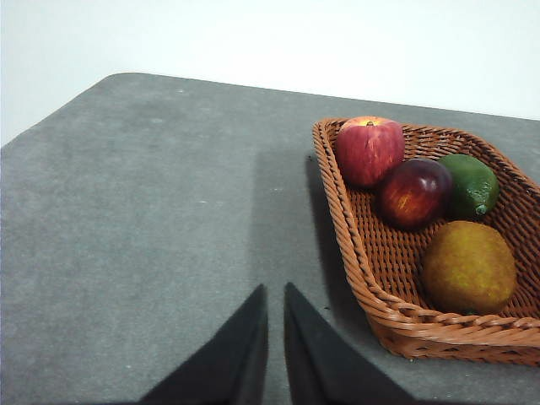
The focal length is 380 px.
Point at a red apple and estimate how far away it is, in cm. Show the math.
Pixel: (369, 148)
Edge pixels: (369, 116), (369, 187)
Apparent size = 187 − 116 = 71 px
True size ≈ 7.3 cm
Depth = focal length × true size ÷ apparent size = 380 × 7.3 ÷ 71 = 39.1 cm
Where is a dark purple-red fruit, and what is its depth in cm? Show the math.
Pixel: (413, 192)
Edge pixels: (414, 159), (414, 229)
Apparent size = 229 − 159 = 70 px
True size ≈ 6.2 cm
Depth = focal length × true size ÷ apparent size = 380 × 6.2 ÷ 70 = 33.7 cm
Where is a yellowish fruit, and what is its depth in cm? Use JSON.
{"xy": [469, 267], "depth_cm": 24.9}
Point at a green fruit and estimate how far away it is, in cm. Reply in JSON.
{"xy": [469, 183], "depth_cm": 34.3}
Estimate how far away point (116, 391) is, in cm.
20.4
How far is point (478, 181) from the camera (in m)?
0.343
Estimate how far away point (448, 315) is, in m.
0.200
